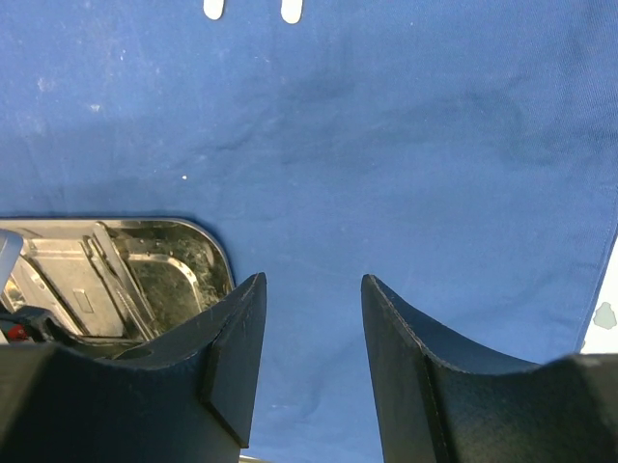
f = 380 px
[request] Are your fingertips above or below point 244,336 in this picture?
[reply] The fingertips appear above point 244,336 in the picture.
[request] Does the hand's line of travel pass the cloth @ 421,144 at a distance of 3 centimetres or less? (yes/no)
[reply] no
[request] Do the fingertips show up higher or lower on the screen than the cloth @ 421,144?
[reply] In the shot, the fingertips appear lower than the cloth @ 421,144.
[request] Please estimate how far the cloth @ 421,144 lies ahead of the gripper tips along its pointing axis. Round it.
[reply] Along the gripper's pointing direction, the cloth @ 421,144 lies ahead of the fingertips by 3 inches.
